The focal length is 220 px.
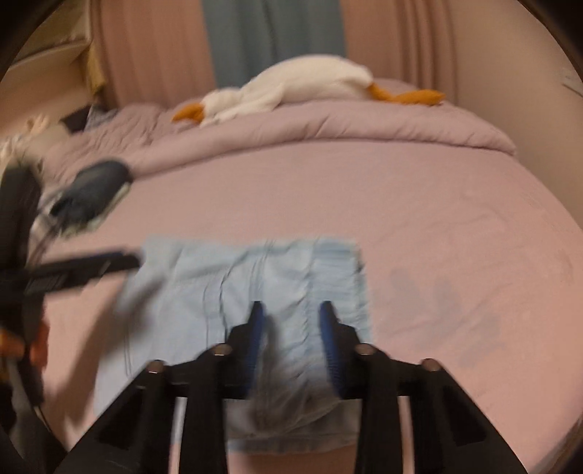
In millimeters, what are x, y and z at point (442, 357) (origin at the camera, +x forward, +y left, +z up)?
(137, -123, -87)

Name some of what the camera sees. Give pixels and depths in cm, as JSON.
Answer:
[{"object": "pants", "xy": [233, 276], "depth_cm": 17.4}]

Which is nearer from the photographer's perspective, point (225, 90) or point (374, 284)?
point (374, 284)

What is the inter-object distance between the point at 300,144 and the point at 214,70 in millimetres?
999

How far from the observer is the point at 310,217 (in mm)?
285

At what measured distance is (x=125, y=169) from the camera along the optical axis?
0.481 metres

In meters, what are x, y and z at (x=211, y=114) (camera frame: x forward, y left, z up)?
(0.636, 0.271, 0.465)

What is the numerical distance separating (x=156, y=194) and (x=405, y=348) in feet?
1.718

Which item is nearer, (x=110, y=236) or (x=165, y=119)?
(x=110, y=236)

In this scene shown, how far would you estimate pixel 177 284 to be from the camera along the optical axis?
18.1cm

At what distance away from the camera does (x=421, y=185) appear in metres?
0.307

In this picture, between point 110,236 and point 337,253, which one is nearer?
point 337,253

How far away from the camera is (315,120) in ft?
1.494

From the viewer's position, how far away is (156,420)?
42 mm

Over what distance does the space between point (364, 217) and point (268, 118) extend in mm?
381

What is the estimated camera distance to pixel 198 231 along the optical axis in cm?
30.3

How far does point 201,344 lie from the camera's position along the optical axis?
14.3 centimetres

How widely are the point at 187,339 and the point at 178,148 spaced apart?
527 millimetres
